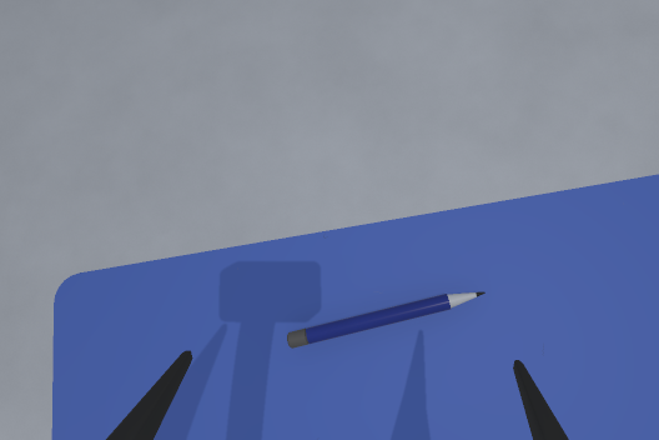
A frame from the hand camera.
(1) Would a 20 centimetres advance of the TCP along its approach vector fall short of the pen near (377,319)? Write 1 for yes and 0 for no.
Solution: 0
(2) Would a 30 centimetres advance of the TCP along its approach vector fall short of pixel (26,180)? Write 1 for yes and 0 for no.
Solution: 0
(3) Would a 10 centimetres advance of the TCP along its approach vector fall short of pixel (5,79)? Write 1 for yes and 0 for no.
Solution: 1
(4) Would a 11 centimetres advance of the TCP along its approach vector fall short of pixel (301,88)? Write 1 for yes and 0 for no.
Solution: 1
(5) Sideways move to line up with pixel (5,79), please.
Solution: left: 262 millimetres
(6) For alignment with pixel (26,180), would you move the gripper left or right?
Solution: left
